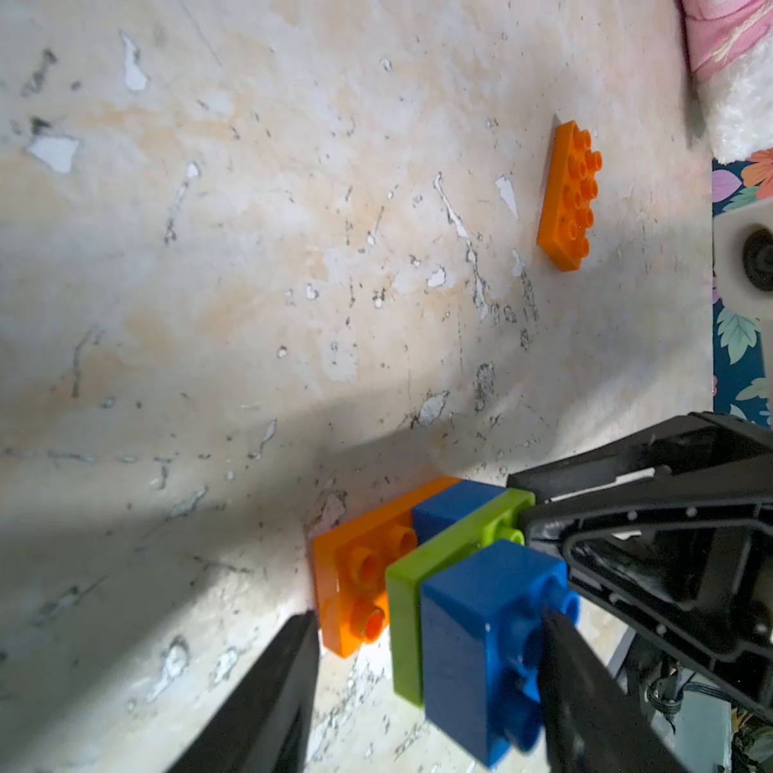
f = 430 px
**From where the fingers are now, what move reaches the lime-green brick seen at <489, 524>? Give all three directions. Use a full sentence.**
The displacement from the fingertips to the lime-green brick seen at <489, 524> in the end-effector frame is 0.016 m right, 0.000 m up and 0.031 m forward.

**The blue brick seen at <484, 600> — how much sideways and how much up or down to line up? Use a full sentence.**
Aiming the tool tip at the blue brick seen at <484, 600> without moving forward requires 0.011 m right and 0.012 m up.

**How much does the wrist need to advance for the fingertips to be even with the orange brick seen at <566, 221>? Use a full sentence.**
In the pointing direction, the distance still to close between the jaws and the orange brick seen at <566, 221> is 0.163 m.

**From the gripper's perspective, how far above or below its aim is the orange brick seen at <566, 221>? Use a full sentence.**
Measured in the wrist cam image, the orange brick seen at <566, 221>'s vertical distance from the end effector's aim line is 0.061 m up.

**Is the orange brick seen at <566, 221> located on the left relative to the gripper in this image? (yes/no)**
No

